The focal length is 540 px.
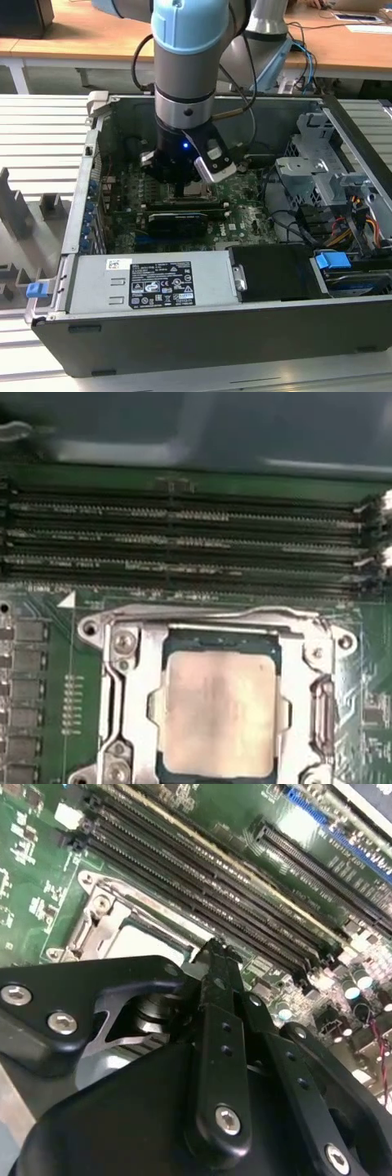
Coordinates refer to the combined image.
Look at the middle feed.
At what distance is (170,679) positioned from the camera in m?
0.187

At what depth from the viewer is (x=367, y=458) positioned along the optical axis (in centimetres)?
20.7

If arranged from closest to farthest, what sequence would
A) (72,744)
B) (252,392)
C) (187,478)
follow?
(252,392) → (72,744) → (187,478)

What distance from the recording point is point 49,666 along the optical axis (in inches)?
7.38

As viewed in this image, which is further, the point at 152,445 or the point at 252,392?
the point at 152,445

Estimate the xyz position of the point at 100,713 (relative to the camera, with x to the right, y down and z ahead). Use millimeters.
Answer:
(-34, 45, 186)

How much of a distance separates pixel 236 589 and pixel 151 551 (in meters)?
0.034

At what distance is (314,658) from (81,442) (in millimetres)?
116

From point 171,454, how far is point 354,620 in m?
0.092

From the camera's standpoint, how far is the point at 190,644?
194mm

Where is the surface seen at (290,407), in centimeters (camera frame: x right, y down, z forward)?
(2.8, -5.4, 17.2)

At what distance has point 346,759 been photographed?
198 millimetres

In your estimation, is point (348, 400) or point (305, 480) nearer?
point (348, 400)

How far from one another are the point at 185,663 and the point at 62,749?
2.11 inches

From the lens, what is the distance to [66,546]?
0.636 feet

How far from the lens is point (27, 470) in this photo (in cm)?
19.9

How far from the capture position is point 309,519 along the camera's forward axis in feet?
0.695
